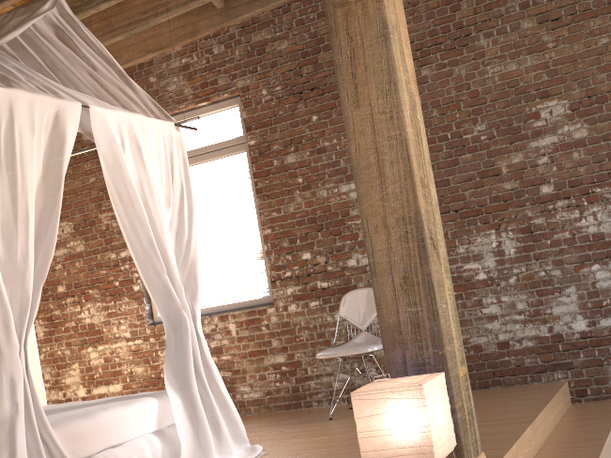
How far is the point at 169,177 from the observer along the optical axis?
497cm

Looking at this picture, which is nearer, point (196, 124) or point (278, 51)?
point (278, 51)

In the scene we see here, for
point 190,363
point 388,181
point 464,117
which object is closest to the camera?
point 388,181

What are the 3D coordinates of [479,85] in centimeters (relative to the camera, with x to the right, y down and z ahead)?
(128, -105, 612)

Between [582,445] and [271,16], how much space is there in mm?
4172

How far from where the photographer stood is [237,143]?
23.2 feet

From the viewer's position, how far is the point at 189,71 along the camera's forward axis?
721 cm

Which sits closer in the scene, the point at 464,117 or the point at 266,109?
the point at 464,117

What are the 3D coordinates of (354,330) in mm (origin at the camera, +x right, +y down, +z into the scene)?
(392, 807, 6537)

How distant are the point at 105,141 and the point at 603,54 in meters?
3.47

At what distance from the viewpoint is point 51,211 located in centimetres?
398

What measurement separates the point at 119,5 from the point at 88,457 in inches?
155

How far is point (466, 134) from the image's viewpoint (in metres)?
6.16

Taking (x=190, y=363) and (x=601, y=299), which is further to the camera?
(x=601, y=299)

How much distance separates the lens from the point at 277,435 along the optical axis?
18.6 feet

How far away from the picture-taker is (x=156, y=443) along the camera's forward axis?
4.51 metres

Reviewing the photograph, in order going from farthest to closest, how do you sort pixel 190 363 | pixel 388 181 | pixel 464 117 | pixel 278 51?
pixel 278 51, pixel 464 117, pixel 190 363, pixel 388 181

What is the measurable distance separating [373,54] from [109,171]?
165 cm

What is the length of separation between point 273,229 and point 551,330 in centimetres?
235

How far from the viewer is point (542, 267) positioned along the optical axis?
5917 millimetres

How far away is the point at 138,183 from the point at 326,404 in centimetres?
279

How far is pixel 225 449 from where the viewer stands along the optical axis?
4780 mm

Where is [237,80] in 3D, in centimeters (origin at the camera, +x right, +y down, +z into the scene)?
(-57, -125, 700)
